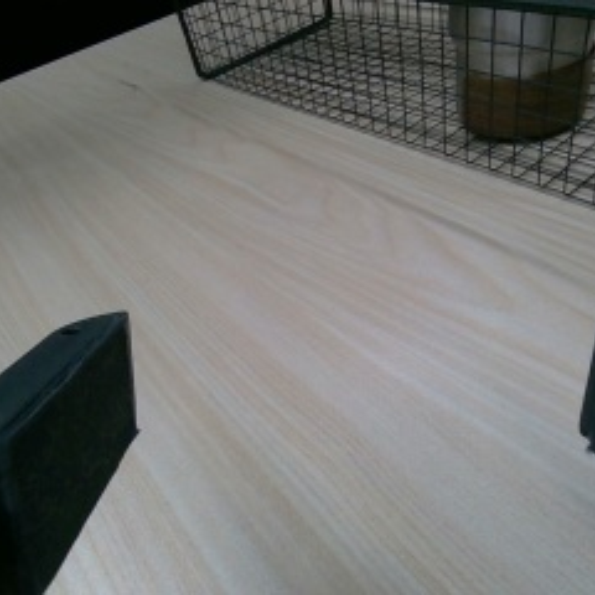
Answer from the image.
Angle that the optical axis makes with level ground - 41°
